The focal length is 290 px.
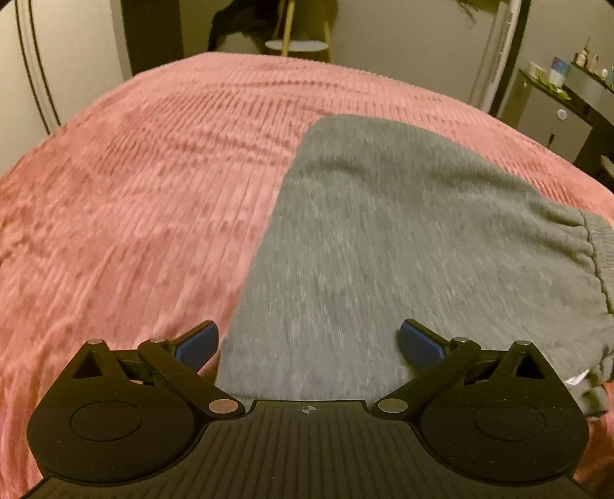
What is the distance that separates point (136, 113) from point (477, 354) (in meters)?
0.522

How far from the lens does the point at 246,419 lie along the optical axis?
57 mm

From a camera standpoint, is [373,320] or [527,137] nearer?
[373,320]

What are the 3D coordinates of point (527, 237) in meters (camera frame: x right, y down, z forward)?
(0.178, -0.017, 0.187)

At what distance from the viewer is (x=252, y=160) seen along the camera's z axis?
0.292 meters

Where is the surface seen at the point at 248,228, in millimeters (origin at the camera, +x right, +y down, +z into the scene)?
(-51, -25, 239)

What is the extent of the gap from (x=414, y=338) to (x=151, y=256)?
207 millimetres

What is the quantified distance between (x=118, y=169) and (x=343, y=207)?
286 millimetres

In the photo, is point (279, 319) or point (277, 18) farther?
point (277, 18)

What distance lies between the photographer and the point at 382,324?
153 mm

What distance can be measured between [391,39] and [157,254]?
1836 millimetres

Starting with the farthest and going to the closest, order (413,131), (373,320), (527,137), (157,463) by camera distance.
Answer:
(527,137) → (413,131) → (373,320) → (157,463)

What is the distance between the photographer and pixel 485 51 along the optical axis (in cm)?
110.4

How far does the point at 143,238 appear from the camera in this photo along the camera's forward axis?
0.228m

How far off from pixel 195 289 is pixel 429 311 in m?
0.161

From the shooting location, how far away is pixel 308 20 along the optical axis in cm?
136.3

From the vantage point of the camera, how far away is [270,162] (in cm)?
29.1

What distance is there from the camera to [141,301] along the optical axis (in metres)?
0.193

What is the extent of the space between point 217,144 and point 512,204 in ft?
1.047

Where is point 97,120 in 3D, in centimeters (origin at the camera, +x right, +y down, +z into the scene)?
(-37.6, -24.5, 36.7)

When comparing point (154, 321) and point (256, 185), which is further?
point (256, 185)

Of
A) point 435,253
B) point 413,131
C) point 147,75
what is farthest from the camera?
point 147,75

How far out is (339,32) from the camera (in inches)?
55.57
